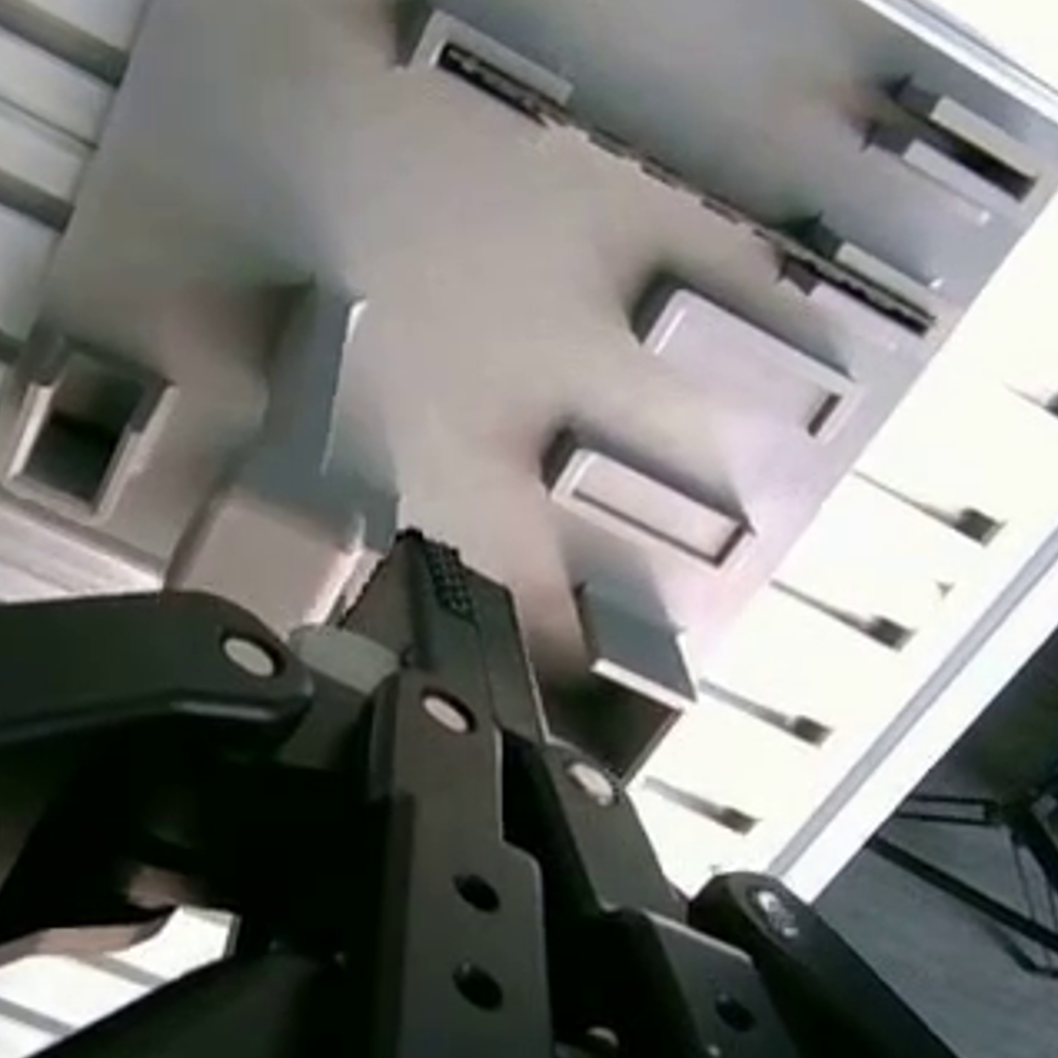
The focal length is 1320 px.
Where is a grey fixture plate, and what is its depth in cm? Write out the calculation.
Pixel: (281, 151)
Edges: (115, 116), (891, 408)
Size in the image = sqrt((891 - 115)^2 + (408 - 116)^2) = 829 px
Physical size ≈ 21.6 cm
Distance = focal length * physical size / size in the image = 1320 * 21.6 / 829 = 34.4 cm
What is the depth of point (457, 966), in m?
0.088
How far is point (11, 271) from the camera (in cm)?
35.2
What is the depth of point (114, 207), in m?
0.337
